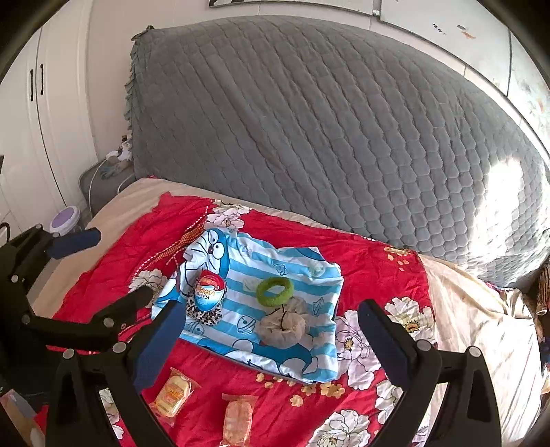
1. Find the distance between the beige scrunchie near [284, 327] and the camera. Report lengths in cm. Reply in plain English.
Looking through the camera, the beige scrunchie near [284, 327] is about 32.9 centimeters away.
2. Find the distance between the orange snack near [237, 418] and the camera. Report lengths in cm. Reply in plain English.
Looking through the camera, the orange snack near [237, 418] is about 22.8 centimeters away.
3. Find the distance between the yellow snack near [173, 395] and the camera. Report lengths in cm. Reply in plain English.
Looking through the camera, the yellow snack near [173, 395] is about 24.0 centimeters away.
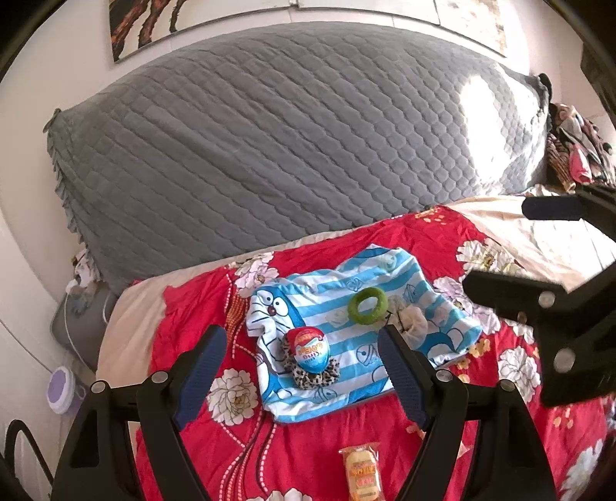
4. Find the distance between the leopard scrunchie near [315, 381] and the camera. Report lengths in cm. Reply in plain English.
Looking through the camera, the leopard scrunchie near [315, 381] is about 31.9 centimeters away.
5. Find the distance between the surface at [317, 409] and the camera. Report lengths in cm. Reply in plain English.
Looking through the camera, the surface at [317, 409] is about 26.3 centimeters away.
6. Find the distance between the striped blue-and-white cloth near [358, 335] and the camera. Report lengths in cm. Reply in plain English.
Looking through the camera, the striped blue-and-white cloth near [358, 335] is about 38.4 centimeters away.
